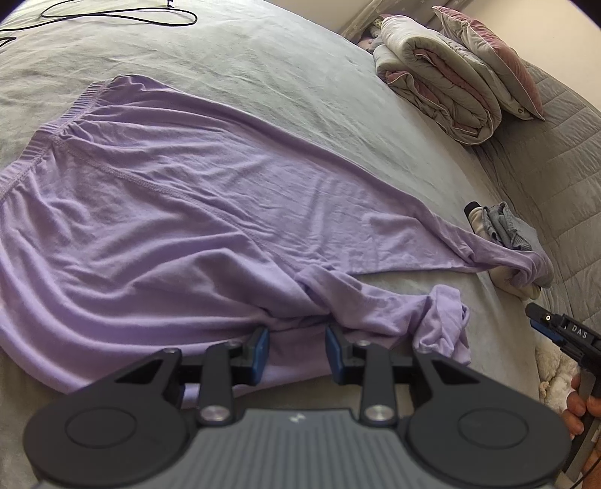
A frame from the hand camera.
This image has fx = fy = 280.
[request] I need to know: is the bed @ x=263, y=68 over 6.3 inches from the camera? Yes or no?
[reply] Yes
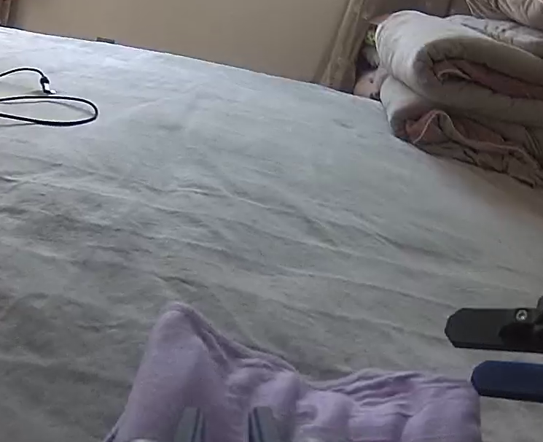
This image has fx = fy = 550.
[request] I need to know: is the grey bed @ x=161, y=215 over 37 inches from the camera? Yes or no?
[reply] No
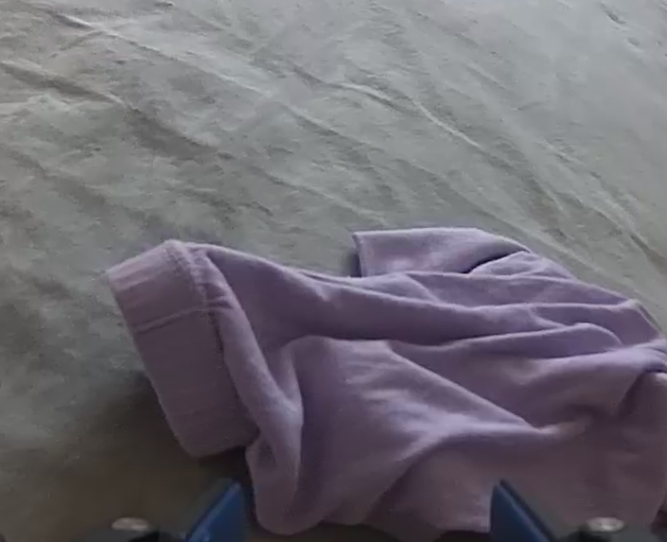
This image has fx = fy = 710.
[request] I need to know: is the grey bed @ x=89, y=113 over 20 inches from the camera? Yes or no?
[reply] No
